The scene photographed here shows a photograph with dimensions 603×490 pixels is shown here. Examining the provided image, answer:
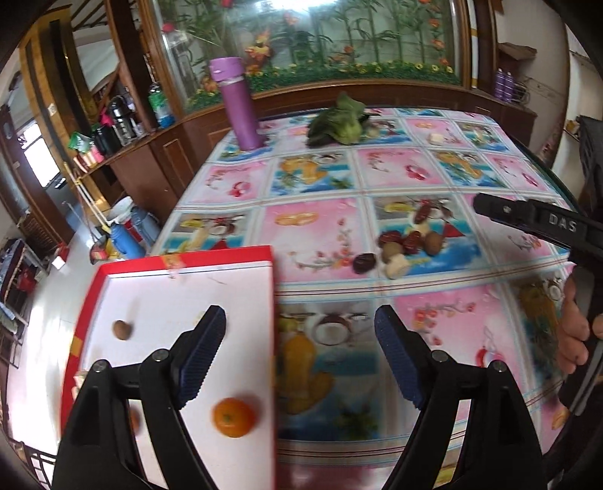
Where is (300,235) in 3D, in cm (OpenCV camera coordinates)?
(0.2, -1.6, 27.8)

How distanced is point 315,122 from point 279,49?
104.3 centimetres

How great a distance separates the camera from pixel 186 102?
1101 mm

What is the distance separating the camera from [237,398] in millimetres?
158

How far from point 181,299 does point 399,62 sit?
4.970 feet

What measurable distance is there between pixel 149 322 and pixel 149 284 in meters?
0.056

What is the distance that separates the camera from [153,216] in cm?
142.2

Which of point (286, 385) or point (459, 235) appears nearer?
point (286, 385)

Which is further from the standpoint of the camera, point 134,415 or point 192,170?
point 192,170

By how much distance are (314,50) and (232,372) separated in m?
1.426

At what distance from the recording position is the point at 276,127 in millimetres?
547

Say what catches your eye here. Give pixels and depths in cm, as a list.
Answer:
- small brown fruit [123, 330]: 18.8 cm
- green bok choy [339, 124]: 38.1 cm
- purple bottle [237, 106]: 40.3 cm
- table [320, 226]: 28.2 cm
- mandarin [234, 417]: 12.6 cm
- red box [226, 253]: 23.9 cm

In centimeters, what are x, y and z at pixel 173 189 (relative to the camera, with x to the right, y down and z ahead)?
(-83.7, -39.6, 135.5)

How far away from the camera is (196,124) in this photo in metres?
1.157

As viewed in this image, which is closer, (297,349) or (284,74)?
(297,349)

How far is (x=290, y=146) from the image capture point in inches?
17.72

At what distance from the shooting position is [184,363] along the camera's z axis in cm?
6.8

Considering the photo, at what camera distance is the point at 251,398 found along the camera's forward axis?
157 millimetres
